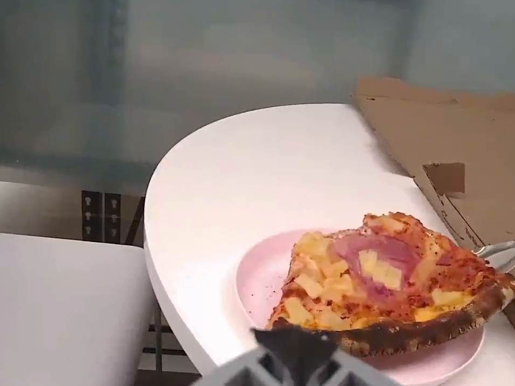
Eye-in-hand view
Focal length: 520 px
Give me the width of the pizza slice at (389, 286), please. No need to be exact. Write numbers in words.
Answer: Fourteen centimetres.
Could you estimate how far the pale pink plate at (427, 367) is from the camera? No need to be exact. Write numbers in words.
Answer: Thirty-five centimetres.
